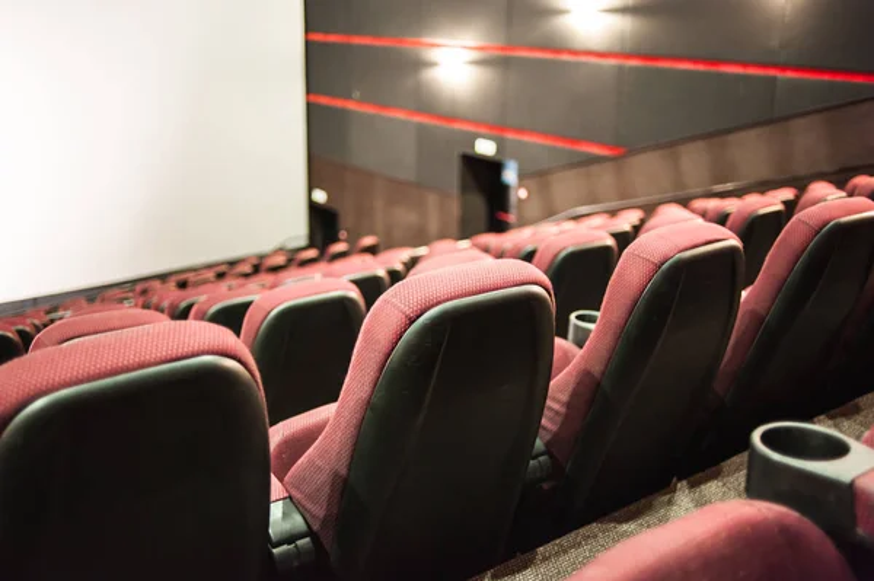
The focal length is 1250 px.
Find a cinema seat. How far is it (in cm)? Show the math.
Location: (643, 370)
Opposite edges: (567, 527), (713, 224)
Apparent size = √((713 - 567)² + (527 - 224)²) = 336 px
Physical size ≈ 72.0 cm
Depth = focal length × physical size / apparent size = 1250 × 72.0 / 336 = 267.9 cm
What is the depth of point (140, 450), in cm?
199.0
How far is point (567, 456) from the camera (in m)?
2.763
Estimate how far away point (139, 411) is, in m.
1.964
